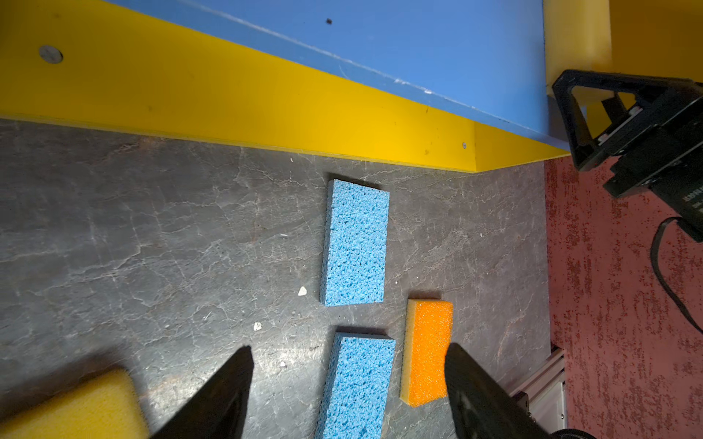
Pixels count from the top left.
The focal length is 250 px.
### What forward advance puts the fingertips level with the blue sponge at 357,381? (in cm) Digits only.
9.7

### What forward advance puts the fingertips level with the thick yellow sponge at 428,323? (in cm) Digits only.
16.0

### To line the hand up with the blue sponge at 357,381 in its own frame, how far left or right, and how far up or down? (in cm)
1.1 to the right; 17.1 down

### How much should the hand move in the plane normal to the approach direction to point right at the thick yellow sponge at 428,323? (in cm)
10.3 to the right; 16.4 down

